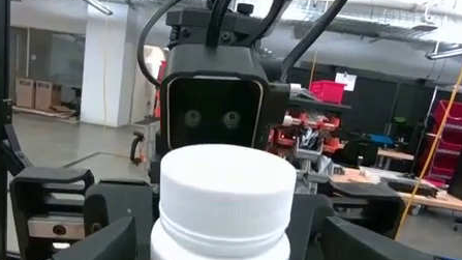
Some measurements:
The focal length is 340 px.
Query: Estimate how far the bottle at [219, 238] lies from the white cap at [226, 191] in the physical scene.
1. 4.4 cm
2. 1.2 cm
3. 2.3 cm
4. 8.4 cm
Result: 2.
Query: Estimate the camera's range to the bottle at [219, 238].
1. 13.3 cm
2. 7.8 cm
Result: 2.
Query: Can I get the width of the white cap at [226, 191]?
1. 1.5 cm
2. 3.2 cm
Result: 2.
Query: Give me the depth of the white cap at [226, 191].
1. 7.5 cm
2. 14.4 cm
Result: 1.
